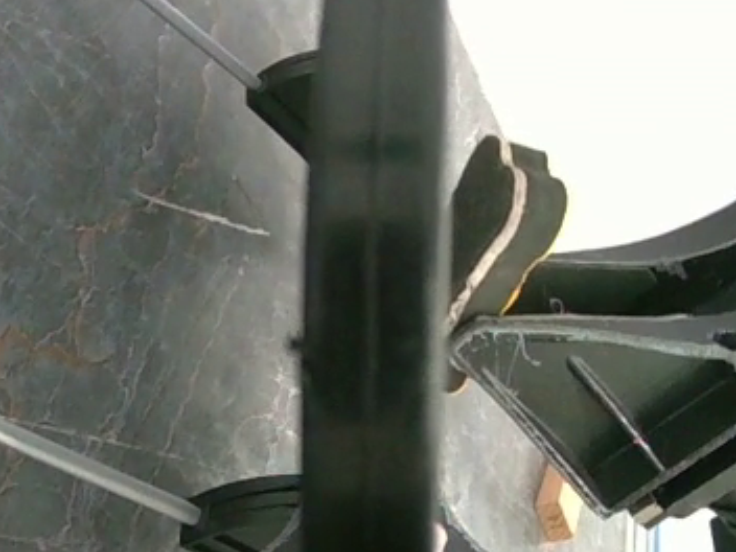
Query: I want the one farther from the camera, point (544, 99) or point (170, 532). Tell me briefly.
Result: point (544, 99)
Query: Find the depth of point (638, 111). Answer in centimetres. Tell me briefly.
Result: Approximately 65.0 centimeters.
Query: point (638, 47) vs point (111, 145), which is further away
Answer in a sentence.
Result: Point (638, 47) is the more distant one.
Query: From where this photo was taken, how far away is point (291, 406) (centimetres)? Tell me briefly.
Result: Around 30.7 centimeters.
Query: Find the distance between point (406, 486) and the camera. Answer in centimetres. Answer in a sentence.
Result: I'd estimate 5.0 centimeters.
